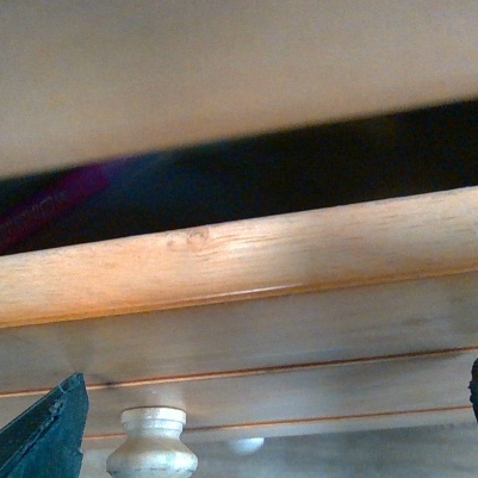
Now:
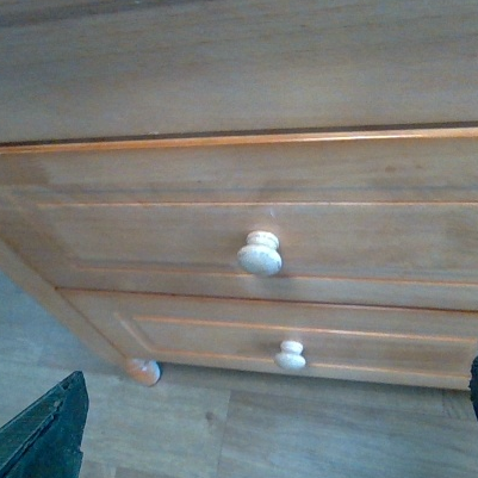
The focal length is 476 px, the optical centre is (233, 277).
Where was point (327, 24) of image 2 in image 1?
out of view
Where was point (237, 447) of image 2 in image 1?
out of view
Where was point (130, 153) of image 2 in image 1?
out of view
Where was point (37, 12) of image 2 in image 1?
out of view
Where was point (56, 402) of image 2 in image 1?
on the gripper
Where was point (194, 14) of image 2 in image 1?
out of view
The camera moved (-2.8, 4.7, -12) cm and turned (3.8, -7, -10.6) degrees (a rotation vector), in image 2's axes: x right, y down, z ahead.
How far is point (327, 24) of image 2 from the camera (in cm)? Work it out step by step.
Same point in image 1: out of view, so can't triangulate
Depth ≈ 16.1 cm
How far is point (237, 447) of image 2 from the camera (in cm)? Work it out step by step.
Same point in image 1: out of view, so can't triangulate
Depth ≈ 53.7 cm
